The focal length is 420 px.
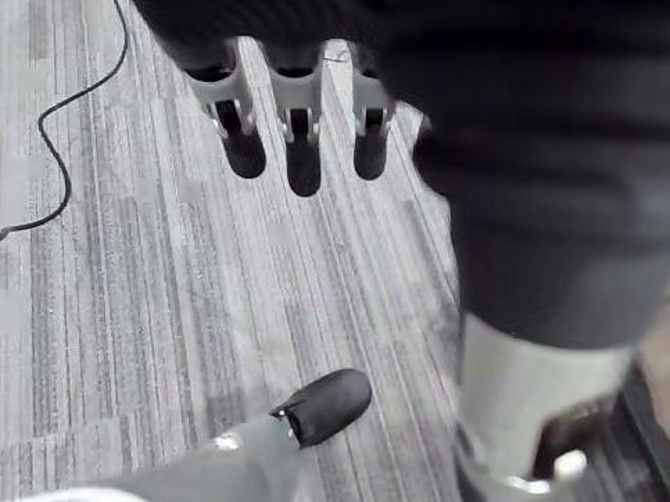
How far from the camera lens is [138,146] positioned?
68.5 centimetres

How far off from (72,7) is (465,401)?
0.99m

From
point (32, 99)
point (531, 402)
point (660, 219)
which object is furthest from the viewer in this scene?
point (32, 99)

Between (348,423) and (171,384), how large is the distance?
0.791 ft

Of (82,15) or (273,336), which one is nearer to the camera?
(273,336)

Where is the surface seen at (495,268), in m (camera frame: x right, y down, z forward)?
(0.023, 0.002, 0.059)

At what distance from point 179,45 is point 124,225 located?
620mm

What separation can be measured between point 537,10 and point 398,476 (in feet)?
1.99

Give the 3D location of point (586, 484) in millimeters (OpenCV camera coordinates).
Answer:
(341, 316, 570)

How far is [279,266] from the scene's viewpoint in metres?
0.64

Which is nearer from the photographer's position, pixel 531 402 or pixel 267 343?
pixel 531 402

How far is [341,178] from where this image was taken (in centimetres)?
70.1

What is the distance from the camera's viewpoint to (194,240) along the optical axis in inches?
25.16

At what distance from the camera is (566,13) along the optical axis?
0.04m

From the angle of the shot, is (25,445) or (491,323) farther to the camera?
(25,445)

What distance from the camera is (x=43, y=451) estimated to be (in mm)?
532

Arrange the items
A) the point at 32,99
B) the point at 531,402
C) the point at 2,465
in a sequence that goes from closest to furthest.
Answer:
the point at 531,402, the point at 2,465, the point at 32,99

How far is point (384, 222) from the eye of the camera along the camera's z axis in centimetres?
68.2

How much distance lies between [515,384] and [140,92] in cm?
80.4

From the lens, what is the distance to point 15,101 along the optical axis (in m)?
0.70

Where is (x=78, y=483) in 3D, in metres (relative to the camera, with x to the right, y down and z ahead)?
(-0.308, 0.278, 0.523)

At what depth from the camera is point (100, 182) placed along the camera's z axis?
659 mm

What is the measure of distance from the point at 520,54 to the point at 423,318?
0.61 metres
